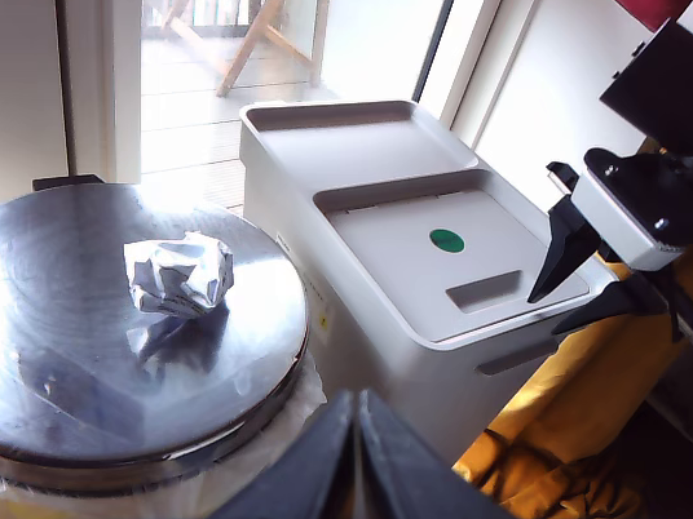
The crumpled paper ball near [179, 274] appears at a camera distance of sixteen inches.
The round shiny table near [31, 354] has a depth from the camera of fifteen inches.
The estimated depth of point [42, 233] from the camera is eighteen inches.
